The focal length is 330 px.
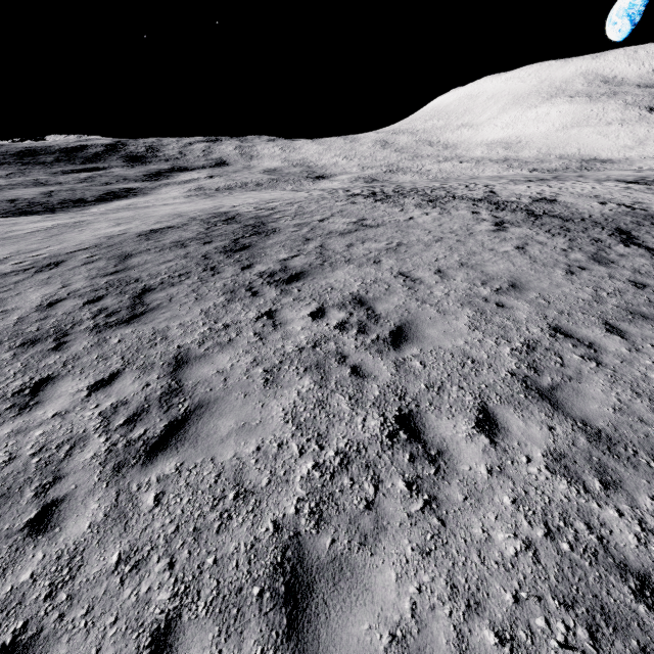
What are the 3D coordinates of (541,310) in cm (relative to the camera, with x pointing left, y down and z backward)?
(-463, -36, -708)

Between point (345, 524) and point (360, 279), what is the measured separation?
22.1ft

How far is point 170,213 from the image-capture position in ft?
72.8

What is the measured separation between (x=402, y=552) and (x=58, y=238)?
18.8m

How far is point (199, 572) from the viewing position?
2.86m

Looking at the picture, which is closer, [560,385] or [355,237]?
[560,385]

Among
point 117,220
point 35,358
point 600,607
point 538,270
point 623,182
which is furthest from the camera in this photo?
point 623,182

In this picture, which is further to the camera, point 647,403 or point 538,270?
point 538,270

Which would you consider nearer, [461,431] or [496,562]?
[496,562]

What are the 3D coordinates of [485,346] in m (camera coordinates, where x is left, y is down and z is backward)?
(-2.85, 0.36, -5.86)

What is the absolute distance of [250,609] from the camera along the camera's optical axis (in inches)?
103

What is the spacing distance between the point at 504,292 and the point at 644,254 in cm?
627

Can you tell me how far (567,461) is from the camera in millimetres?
3734

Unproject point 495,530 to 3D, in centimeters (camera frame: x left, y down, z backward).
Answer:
(-159, 193, -309)

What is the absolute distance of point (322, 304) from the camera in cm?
770

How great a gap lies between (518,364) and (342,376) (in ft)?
9.54

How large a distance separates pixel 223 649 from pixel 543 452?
3726mm

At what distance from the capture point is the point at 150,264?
11008 millimetres

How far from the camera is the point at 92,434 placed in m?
4.33

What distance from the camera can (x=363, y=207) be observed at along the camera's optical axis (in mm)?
20625

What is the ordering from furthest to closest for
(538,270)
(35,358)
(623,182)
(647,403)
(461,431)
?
(623,182) > (538,270) > (35,358) > (647,403) > (461,431)

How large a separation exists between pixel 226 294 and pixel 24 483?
5.42 metres

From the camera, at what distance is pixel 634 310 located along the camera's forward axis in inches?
275
